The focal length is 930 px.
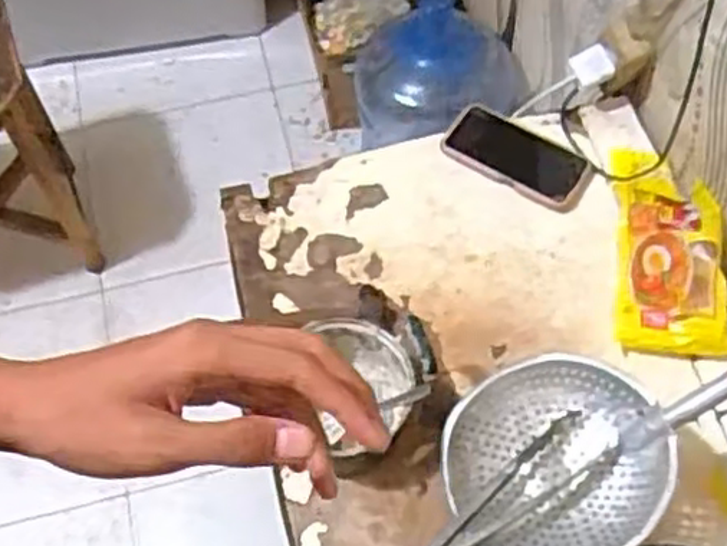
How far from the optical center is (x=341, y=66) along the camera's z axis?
66.61 inches

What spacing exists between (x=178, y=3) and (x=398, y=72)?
0.565m

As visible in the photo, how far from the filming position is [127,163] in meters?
1.792

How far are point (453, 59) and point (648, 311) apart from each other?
27.27 inches

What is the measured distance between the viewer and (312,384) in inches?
15.12

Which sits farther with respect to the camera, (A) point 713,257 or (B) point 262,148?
(B) point 262,148

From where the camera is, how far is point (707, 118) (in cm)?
99.3

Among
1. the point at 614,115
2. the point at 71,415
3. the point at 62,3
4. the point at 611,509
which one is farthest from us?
the point at 62,3

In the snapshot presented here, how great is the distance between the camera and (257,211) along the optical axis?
3.524 ft

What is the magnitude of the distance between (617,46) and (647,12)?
0.202 ft

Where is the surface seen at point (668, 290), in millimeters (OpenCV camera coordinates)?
(320, 19, 960)

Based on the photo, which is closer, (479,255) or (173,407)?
(173,407)

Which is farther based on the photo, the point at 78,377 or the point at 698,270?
the point at 698,270

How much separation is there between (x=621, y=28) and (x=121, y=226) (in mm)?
1088

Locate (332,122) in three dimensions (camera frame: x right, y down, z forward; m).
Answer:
(-0.061, -0.301, 1.874)

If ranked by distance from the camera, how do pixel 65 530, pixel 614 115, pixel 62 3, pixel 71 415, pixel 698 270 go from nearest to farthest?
pixel 71 415, pixel 698 270, pixel 614 115, pixel 65 530, pixel 62 3

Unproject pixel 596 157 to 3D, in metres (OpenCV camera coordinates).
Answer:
(0.273, -0.135, 1.075)

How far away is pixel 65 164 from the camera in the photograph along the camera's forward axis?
168.4 centimetres

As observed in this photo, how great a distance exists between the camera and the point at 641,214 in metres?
1.022

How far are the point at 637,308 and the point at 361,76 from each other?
852 mm

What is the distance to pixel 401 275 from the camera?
103.6 cm

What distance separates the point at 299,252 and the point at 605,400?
385mm

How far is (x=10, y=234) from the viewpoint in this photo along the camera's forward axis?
1.619 m
